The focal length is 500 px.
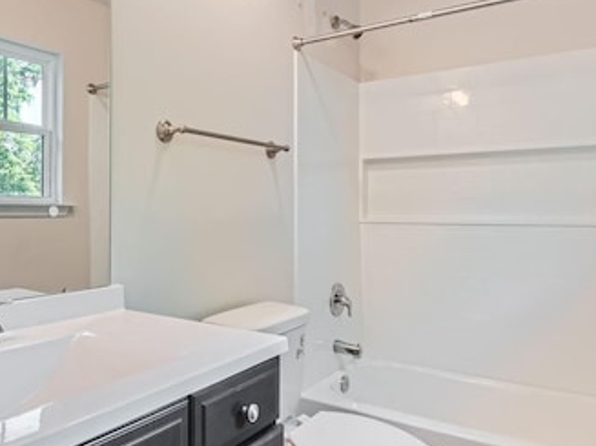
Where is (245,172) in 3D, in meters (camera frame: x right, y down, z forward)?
(-0.21, -0.20, 1.90)

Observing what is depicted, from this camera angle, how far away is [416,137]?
2.64 meters

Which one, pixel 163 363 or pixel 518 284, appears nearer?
pixel 163 363

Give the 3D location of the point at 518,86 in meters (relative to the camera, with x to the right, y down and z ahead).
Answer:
(1.02, -0.64, 2.42)

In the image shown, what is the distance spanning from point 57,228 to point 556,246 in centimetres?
214

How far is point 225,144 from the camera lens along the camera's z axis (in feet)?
5.87

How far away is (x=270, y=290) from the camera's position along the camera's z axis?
2040 mm

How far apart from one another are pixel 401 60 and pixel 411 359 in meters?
1.59

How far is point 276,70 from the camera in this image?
2066 millimetres

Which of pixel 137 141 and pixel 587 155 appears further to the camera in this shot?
pixel 587 155

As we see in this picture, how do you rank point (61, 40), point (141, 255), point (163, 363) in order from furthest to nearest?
point (141, 255)
point (61, 40)
point (163, 363)

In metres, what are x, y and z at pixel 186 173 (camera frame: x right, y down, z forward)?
(-0.37, -0.16, 1.62)

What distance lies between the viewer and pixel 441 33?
2.63m

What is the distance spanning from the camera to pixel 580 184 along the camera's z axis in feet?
7.75

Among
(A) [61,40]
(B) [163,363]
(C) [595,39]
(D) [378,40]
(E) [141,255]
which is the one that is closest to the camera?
(B) [163,363]

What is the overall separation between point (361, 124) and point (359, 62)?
35 centimetres

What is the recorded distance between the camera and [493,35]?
2.53 metres

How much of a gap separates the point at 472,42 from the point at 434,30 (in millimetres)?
208

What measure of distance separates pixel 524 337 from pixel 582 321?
9.9 inches

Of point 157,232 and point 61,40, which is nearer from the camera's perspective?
point 61,40

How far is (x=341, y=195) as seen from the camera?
2.62 meters

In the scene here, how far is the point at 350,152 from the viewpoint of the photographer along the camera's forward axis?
8.85 feet

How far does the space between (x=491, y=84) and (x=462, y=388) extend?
4.85 ft
